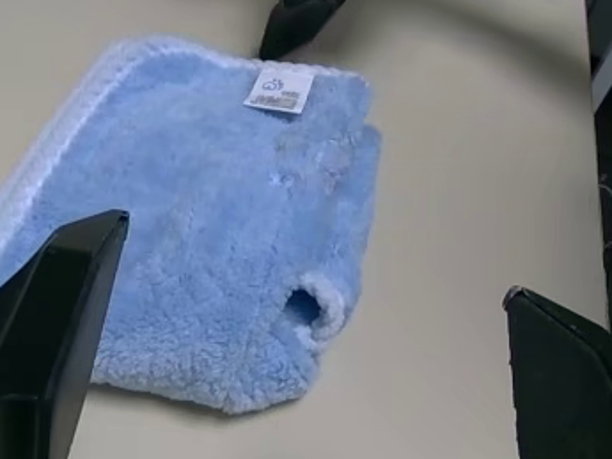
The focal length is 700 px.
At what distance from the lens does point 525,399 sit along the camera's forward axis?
0.115 m

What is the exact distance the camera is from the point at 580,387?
0.330 ft

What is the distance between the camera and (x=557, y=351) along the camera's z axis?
10.8 centimetres

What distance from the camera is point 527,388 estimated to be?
0.378 feet

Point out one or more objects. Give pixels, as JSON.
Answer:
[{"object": "towel", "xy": [190, 233]}]

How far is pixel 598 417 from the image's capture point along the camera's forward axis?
3.75 inches
